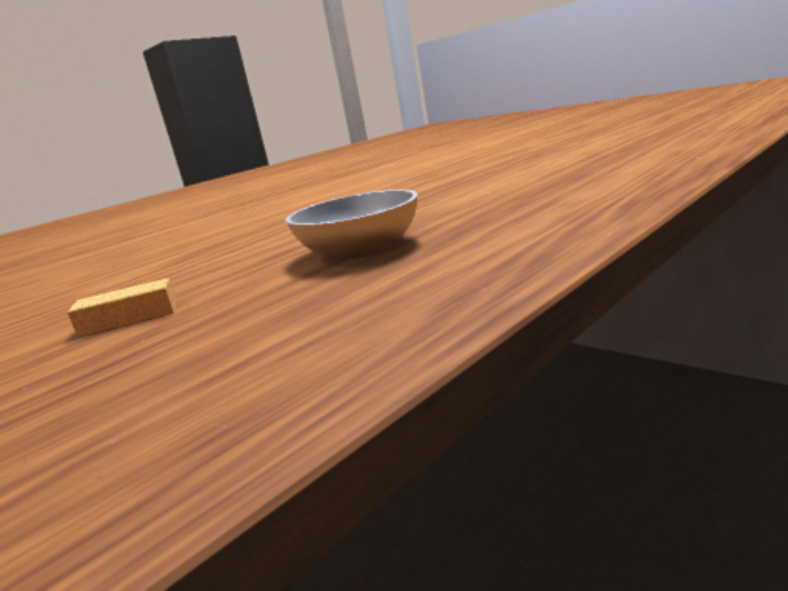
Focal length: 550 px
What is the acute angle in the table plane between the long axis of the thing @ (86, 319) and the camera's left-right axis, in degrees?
16
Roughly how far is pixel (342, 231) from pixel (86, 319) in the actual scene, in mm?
164
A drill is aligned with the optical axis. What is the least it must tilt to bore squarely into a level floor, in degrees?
70
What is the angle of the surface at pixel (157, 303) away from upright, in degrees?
0
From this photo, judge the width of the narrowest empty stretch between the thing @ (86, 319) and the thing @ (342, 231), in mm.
87
